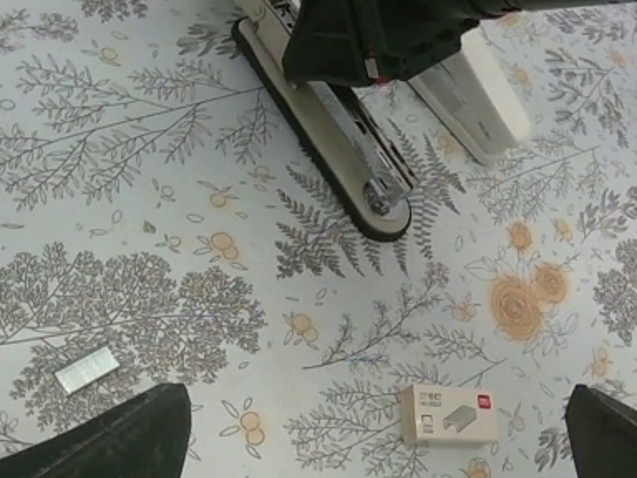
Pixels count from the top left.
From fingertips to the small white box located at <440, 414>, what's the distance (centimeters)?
21.1
